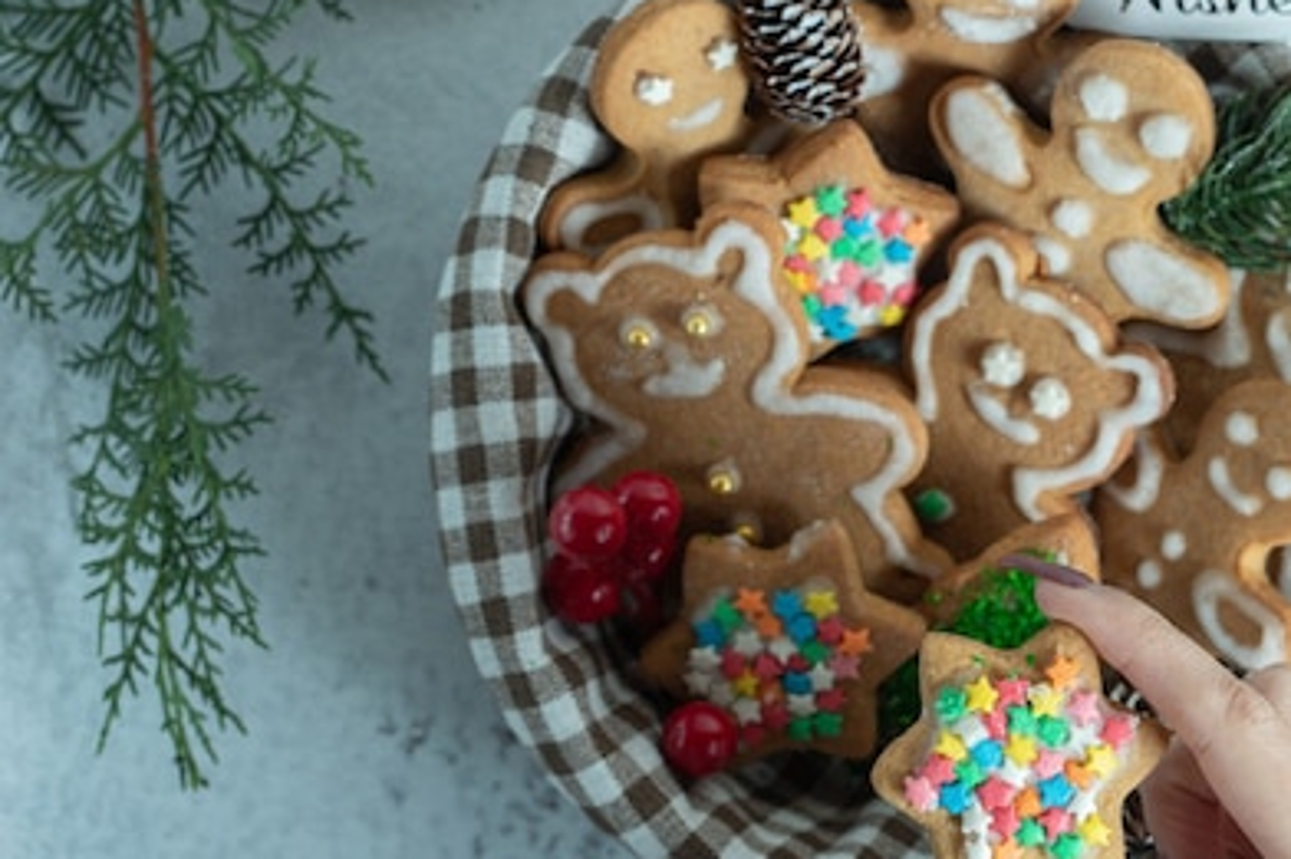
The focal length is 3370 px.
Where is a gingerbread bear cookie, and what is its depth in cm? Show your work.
Location: (729, 393)
Opposite edges: (545, 258), (946, 561)
Span in the image = sqrt((946 - 545)^2 + (561 - 258)^2) = 503 px
True span: about 11.4 cm
Depth = focal length * true span / span in the image = 3370 * 11.4 / 503 = 76.4 cm
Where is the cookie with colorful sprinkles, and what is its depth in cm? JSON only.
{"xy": [1019, 761], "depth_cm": 69.6}
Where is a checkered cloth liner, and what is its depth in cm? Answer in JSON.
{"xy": [828, 807], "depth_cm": 78.3}
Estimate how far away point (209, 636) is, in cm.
80.9
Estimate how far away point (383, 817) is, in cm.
81.2
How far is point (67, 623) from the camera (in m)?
0.809
